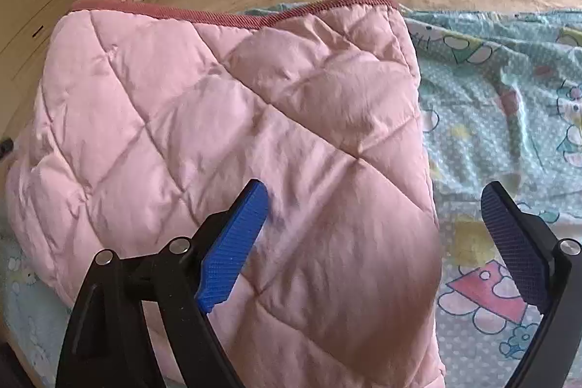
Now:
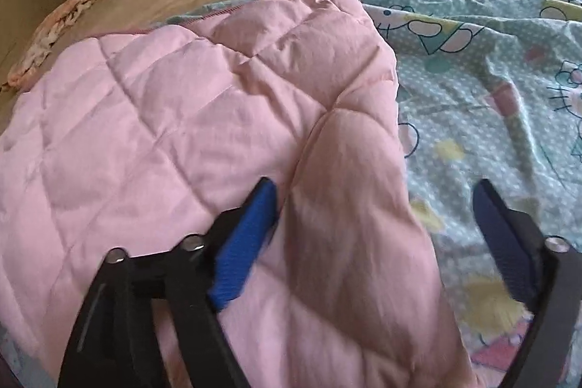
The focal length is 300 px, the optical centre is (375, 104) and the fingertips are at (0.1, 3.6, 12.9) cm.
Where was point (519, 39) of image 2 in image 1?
[530, 58]
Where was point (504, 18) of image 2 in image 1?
[521, 40]
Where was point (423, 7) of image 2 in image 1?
[459, 26]
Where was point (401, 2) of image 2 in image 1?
[441, 21]
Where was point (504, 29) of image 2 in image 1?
[519, 49]
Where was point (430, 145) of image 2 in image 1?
[446, 127]
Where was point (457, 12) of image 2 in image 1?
[485, 33]
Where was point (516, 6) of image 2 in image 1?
[537, 32]
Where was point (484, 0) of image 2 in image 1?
[510, 25]
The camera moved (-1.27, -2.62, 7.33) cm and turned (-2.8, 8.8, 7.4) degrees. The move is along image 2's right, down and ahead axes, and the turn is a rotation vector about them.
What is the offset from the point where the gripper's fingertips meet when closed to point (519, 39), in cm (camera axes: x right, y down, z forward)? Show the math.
In image 1: (530, 58)
Lens distortion: too large to triangulate
Depth by eye ≈ 23.6 cm
Right of the camera ≈ 12.6 cm
Down from the camera ≈ -5.7 cm
From the fingertips = (right, down, depth) - fingertips = (12.6, -5.7, 23.6) - (0.1, 3.6, 12.9) = (12.5, -9.3, 10.7) cm
Between the fingers? no
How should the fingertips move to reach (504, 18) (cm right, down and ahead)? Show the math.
In image 1: (521, 40)
Lens distortion: too large to triangulate
Depth by eye ≈ 26.8 cm
Right of the camera ≈ 12.8 cm
Down from the camera ≈ -8.6 cm
From the fingertips = (right, down, depth) - fingertips = (12.8, -8.6, 26.8) - (0.1, 3.6, 12.9) = (12.7, -12.2, 13.9) cm
Between the fingers? no
